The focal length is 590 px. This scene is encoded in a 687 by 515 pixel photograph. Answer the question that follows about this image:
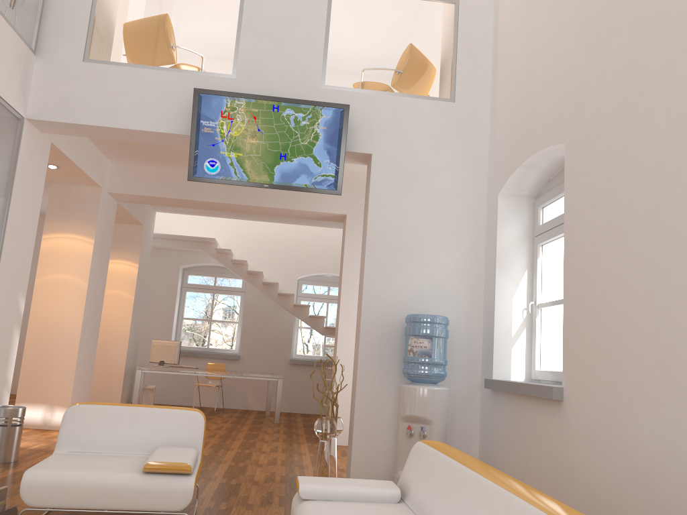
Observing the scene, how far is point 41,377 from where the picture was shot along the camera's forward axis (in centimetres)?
712

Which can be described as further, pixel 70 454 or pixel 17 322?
pixel 17 322

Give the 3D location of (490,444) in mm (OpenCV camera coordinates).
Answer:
(1226, 1556, 4955)

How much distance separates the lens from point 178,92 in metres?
5.52

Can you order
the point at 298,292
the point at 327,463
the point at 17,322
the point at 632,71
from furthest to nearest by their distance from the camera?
the point at 298,292 → the point at 17,322 → the point at 327,463 → the point at 632,71

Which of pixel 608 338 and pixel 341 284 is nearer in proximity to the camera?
pixel 608 338

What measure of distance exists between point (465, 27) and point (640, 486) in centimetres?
454

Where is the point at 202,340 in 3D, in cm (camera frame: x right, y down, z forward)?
(-319, 189, 1345)

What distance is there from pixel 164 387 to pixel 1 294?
6.40m

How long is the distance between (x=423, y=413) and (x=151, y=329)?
7.85 m

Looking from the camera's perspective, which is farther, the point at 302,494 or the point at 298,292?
the point at 298,292

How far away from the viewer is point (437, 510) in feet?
8.55

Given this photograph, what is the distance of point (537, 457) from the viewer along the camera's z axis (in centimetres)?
404

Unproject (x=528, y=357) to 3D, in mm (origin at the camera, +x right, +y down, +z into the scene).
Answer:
(1585, 860, 5101)

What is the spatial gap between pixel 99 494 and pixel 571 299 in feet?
9.82

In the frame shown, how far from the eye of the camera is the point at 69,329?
23.7ft

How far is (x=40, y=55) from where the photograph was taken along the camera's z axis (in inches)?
215

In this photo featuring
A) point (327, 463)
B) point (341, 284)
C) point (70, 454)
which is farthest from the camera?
point (341, 284)

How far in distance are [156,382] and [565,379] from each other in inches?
358

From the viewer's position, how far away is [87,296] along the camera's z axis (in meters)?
7.37

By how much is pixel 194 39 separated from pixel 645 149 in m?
4.20

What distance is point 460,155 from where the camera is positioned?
567 cm

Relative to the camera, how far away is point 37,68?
5430mm
